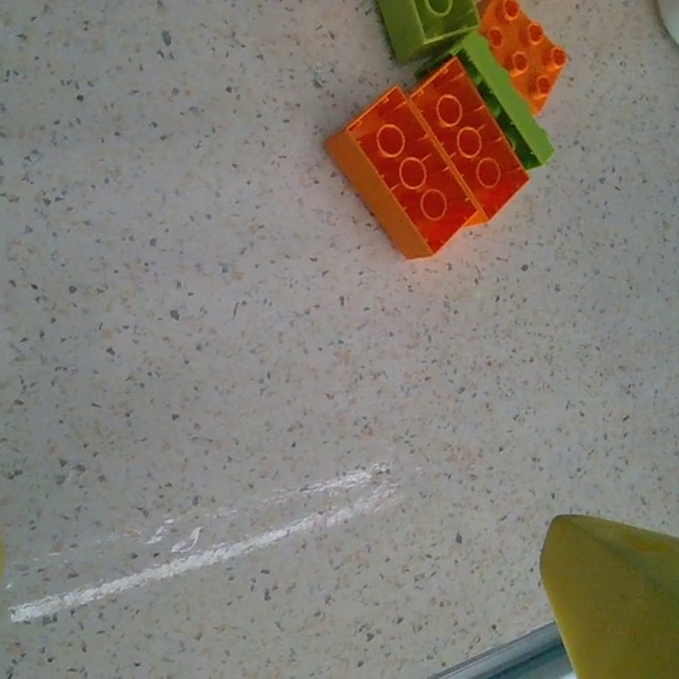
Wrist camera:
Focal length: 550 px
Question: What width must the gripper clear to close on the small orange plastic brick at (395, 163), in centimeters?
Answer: 3.6

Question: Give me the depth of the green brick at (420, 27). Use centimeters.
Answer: 22.2

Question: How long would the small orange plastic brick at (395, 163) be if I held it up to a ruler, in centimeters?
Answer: 6.2

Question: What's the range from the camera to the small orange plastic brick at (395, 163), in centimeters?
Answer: 22.1

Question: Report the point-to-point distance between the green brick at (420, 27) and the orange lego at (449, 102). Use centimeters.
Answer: 3.2

